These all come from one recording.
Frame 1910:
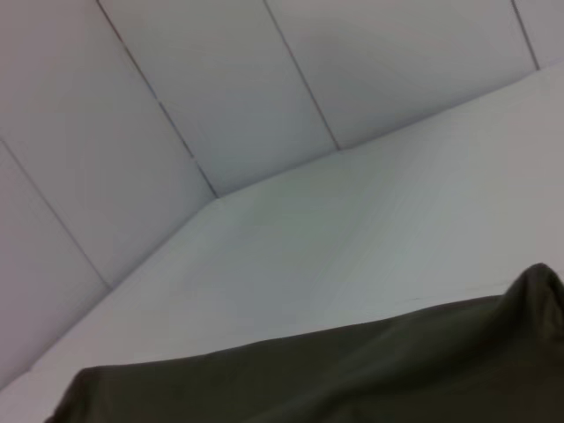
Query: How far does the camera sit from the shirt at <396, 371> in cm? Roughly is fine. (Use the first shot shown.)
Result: About 41 cm from the camera.
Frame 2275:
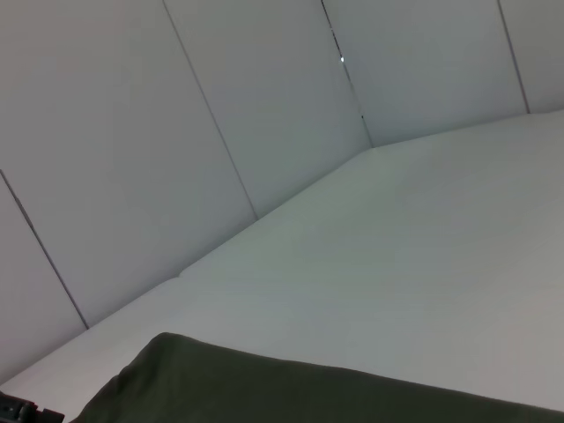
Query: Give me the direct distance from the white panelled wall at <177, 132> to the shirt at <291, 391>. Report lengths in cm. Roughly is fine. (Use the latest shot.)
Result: roughly 65 cm
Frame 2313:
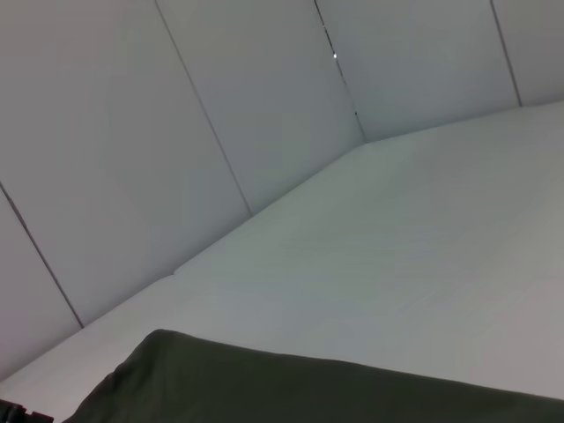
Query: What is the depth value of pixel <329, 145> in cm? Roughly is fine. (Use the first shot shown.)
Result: The depth is 114 cm.
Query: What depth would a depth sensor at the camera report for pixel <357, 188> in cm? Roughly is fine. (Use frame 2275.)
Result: I'd say 100 cm.
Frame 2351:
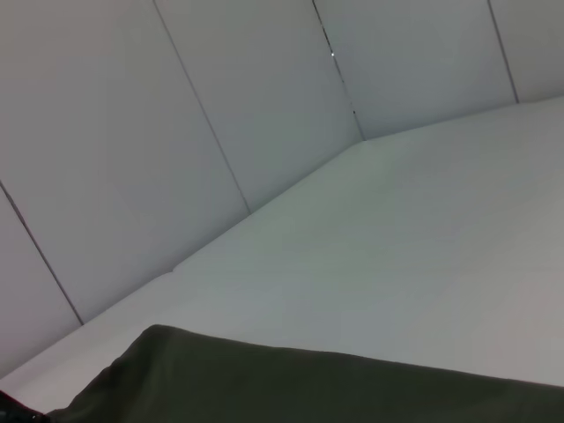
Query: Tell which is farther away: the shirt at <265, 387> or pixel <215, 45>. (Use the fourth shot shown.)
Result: Pixel <215, 45> is the more distant one.
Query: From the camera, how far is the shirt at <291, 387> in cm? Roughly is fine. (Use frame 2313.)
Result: It's roughly 44 cm from the lens.
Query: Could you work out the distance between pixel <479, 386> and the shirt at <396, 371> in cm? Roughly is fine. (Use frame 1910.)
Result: Roughly 7 cm in a straight line.
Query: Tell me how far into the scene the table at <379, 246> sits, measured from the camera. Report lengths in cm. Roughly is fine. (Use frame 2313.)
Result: It's roughly 66 cm from the lens.
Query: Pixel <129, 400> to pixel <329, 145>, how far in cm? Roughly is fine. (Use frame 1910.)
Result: I'd say 70 cm.
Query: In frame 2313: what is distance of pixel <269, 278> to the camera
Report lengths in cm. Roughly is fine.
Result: Maybe 71 cm.
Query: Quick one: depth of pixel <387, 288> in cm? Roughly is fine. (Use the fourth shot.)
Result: I'd say 53 cm.
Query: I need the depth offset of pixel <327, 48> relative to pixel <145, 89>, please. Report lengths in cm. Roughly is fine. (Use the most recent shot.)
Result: 29 cm farther.
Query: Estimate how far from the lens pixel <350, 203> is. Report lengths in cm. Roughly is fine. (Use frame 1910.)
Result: Estimated at 80 cm.
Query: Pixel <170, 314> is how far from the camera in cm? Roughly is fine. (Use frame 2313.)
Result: It's roughly 74 cm from the lens.
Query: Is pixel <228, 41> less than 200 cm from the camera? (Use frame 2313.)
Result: yes
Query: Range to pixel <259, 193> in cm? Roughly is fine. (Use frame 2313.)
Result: Maybe 111 cm.
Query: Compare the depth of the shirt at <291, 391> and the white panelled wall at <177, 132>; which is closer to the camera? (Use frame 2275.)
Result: The closer one is the shirt.
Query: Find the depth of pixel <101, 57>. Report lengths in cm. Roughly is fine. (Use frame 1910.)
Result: 121 cm, roughly.
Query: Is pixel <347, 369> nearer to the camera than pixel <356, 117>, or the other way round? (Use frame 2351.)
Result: The nearer one is pixel <347, 369>.
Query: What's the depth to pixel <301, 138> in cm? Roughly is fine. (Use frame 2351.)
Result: Its depth is about 120 cm.
